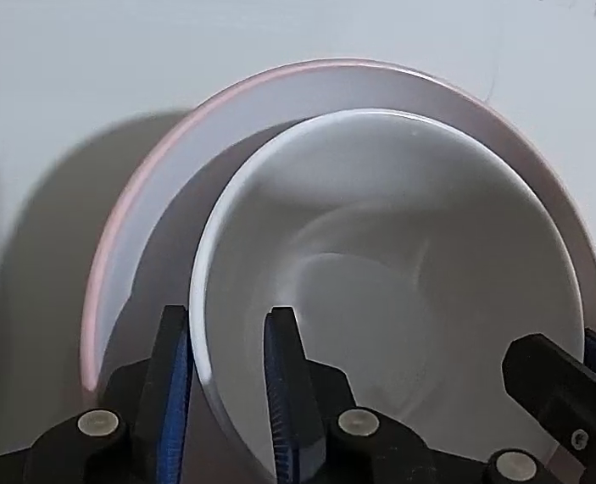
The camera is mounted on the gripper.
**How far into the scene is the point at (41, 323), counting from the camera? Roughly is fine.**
168 millimeters

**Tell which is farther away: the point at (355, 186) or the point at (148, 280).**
the point at (355, 186)

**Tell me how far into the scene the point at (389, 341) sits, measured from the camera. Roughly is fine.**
177 millimeters

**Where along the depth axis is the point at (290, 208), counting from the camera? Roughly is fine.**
151 millimeters

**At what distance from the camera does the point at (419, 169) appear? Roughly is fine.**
153 millimeters

